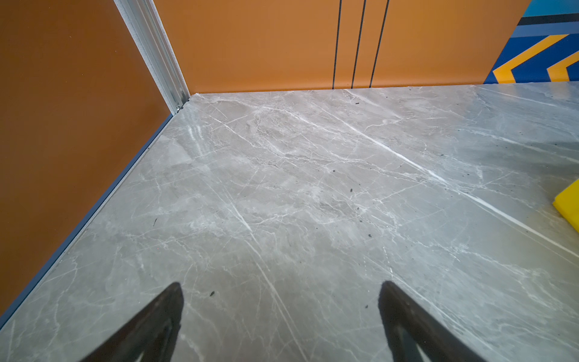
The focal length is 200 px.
I want to know how far the spot at pixel (x=364, y=221) is from the spot at pixel (x=483, y=14). Answer in centimetres. Return JSON.
=> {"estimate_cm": 38}
How far are the spot at pixel (x=398, y=304) and the spot at pixel (x=469, y=337) from each other (centimetres)? Return JSON.
=> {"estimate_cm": 12}
What depth would a depth sensor at the camera report for the spot at pixel (x=285, y=87) (centimetres)? Return JSON.
=> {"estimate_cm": 43}
How far is the spot at pixel (x=358, y=185) beyond the spot at pixel (x=398, y=304) as seen from the camera (centimetres)? Return JSON.
=> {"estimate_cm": 15}
